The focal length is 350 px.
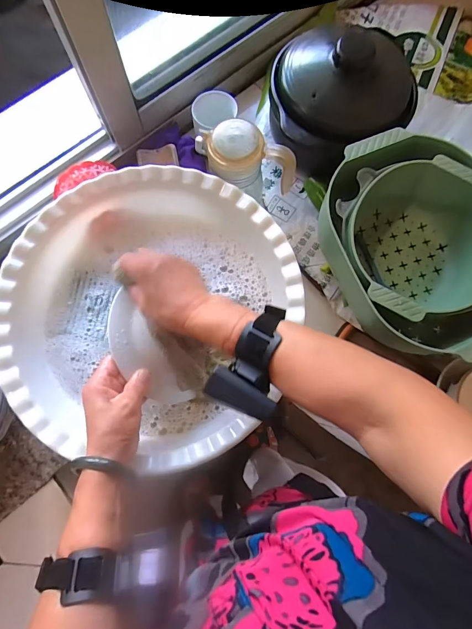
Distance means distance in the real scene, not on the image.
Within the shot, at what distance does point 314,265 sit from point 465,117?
419 millimetres

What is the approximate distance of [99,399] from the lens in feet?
1.20

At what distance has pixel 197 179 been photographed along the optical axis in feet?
1.56

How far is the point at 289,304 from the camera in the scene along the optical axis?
0.43 m

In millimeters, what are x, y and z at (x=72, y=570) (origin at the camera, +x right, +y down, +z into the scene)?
(-132, 207, 280)

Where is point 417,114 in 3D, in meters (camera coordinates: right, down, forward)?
(0.353, -0.390, 0.677)

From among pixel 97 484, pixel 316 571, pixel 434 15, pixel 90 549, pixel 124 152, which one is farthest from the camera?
pixel 434 15

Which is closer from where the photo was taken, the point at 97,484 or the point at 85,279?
the point at 97,484

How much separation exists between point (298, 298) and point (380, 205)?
0.22 m

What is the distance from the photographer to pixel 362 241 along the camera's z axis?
1.716 ft

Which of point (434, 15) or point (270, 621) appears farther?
point (434, 15)

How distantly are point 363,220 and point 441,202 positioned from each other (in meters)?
0.12

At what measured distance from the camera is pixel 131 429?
1.188 feet

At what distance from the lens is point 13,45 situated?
3.621 ft

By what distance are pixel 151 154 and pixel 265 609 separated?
60.4cm

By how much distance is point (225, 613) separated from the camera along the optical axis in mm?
182

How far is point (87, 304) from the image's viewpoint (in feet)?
1.61

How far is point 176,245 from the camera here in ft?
1.67

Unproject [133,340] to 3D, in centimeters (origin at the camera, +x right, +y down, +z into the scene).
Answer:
(-12.0, 3.0, 40.5)

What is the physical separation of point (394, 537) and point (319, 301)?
1.284ft

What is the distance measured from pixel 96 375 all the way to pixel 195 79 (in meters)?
0.53

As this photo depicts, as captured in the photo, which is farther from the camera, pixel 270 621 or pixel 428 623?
pixel 270 621

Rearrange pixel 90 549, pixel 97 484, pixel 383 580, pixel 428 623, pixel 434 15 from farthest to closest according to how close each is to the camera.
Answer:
pixel 434 15
pixel 97 484
pixel 90 549
pixel 383 580
pixel 428 623
